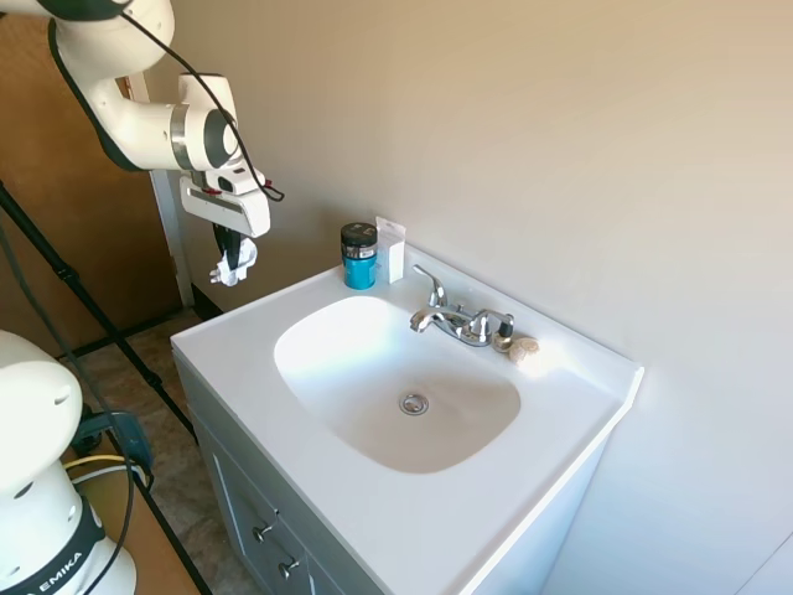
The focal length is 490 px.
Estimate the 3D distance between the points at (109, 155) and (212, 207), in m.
0.20
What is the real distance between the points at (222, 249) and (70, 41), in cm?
45.6
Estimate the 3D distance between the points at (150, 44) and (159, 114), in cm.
20.0
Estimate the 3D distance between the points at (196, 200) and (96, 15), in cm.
56.2
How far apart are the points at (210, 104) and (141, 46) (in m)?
0.22
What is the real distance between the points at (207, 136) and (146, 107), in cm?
9.9
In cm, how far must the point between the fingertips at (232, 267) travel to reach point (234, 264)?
1.4
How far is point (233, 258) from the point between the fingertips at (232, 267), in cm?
2.8
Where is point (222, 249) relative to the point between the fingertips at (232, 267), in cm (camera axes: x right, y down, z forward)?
-1.0, -3.1, -2.6
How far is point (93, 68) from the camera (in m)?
0.53
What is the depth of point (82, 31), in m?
0.47
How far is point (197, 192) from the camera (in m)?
0.88
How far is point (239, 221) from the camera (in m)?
0.84
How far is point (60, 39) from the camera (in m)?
0.52
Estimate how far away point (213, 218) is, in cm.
88.4
